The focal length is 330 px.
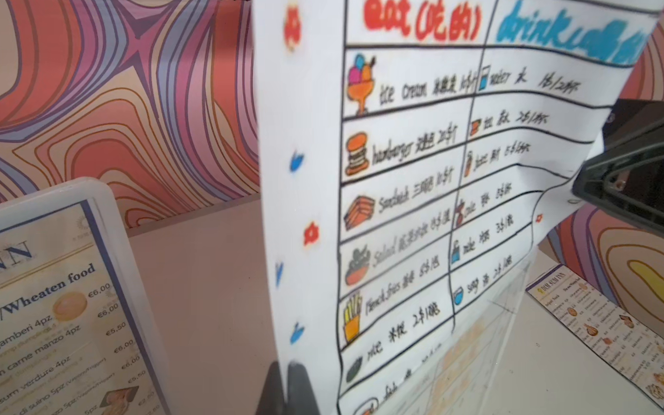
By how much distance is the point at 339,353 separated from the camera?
4.52 inches

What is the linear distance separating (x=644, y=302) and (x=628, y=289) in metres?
0.028

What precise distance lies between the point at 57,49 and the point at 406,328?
486 mm

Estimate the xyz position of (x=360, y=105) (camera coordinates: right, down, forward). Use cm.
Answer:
(0.7, -2.6, 9.0)

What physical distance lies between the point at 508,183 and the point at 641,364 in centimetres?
60.2

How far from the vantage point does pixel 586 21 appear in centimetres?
14.3

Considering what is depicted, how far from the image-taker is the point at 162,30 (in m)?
0.423

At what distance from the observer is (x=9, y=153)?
14.75 inches

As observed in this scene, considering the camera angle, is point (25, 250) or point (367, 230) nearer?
point (367, 230)

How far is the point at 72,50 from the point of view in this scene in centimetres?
36.6

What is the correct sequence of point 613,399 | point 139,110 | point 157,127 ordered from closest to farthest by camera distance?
1. point 139,110
2. point 157,127
3. point 613,399

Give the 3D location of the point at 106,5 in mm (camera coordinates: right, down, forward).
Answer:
(-285, -240, 367)

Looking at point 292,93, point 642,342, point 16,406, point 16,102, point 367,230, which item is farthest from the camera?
point 642,342

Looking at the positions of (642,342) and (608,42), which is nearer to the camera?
(608,42)

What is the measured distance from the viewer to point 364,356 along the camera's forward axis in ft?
0.418

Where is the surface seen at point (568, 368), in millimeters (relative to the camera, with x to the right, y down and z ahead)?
(337, 218, 541)

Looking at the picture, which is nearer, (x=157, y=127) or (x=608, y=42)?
(x=608, y=42)

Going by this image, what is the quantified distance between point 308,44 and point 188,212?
602mm

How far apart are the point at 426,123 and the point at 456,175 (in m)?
0.033

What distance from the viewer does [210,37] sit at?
18.49 inches

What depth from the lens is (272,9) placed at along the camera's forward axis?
0.061m

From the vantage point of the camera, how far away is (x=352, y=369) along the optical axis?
12.4 cm

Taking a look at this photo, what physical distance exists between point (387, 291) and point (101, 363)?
217 millimetres
